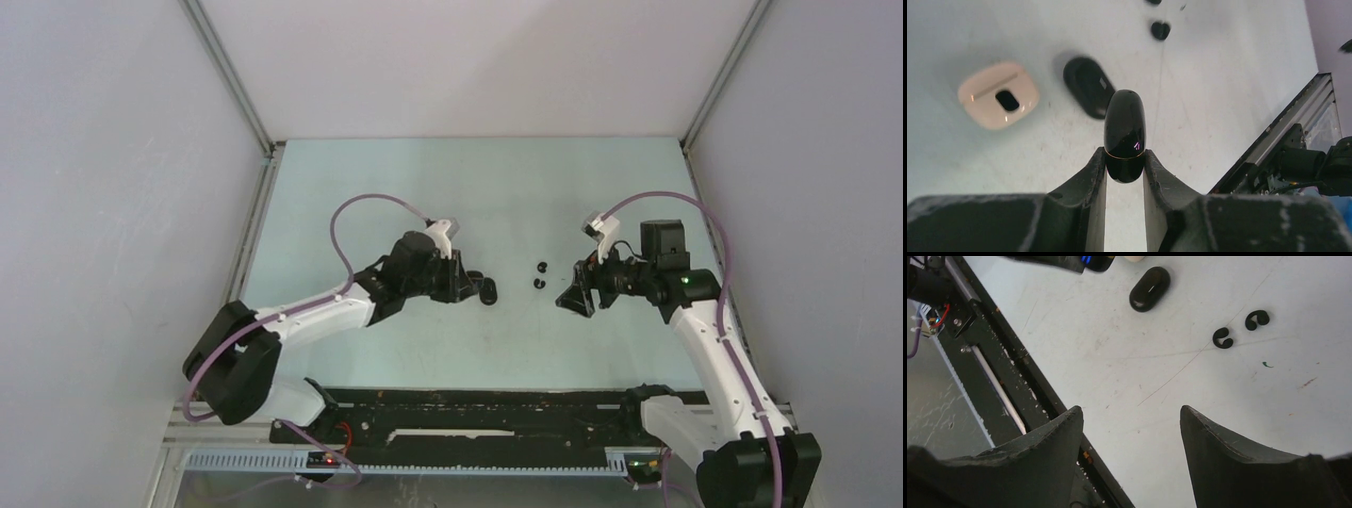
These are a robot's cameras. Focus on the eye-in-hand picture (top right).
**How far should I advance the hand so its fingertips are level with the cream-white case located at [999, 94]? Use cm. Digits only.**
4.6

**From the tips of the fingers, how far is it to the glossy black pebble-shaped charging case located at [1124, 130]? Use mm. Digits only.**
35

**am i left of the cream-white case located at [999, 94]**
no

